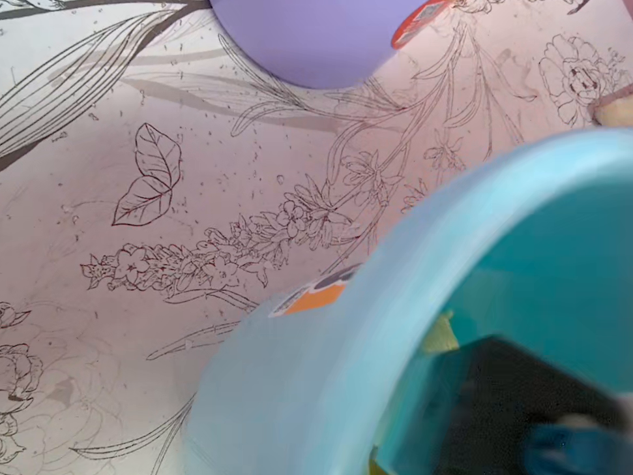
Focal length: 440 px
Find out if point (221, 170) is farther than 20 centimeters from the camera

yes

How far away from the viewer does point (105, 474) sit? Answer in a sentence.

From the look of it, point (105, 474) is 21.6 centimeters from the camera.

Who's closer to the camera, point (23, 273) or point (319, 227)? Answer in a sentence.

For point (23, 273) versus point (319, 227), closer to the camera is point (23, 273).

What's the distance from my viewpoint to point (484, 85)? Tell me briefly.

The range from the camera to point (484, 85) is 41.4 centimeters.

